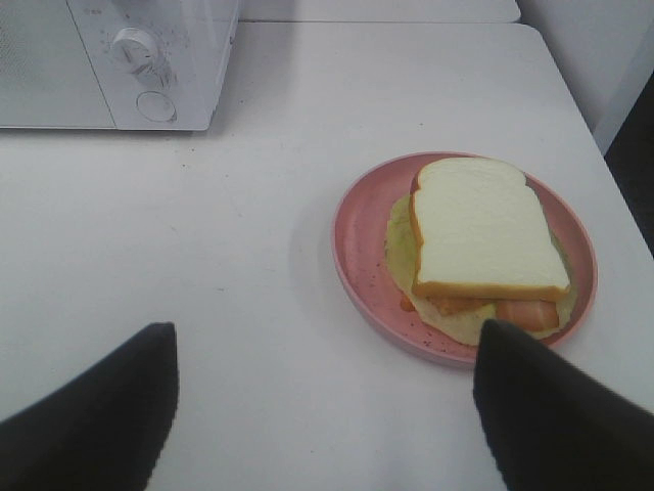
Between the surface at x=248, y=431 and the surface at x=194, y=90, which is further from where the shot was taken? surface at x=194, y=90
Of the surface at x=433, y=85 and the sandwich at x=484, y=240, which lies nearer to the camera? sandwich at x=484, y=240
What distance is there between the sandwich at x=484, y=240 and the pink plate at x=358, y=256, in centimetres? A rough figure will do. 10
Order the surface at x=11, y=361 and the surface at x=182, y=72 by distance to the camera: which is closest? surface at x=11, y=361
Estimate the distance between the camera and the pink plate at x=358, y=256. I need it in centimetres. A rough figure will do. 43
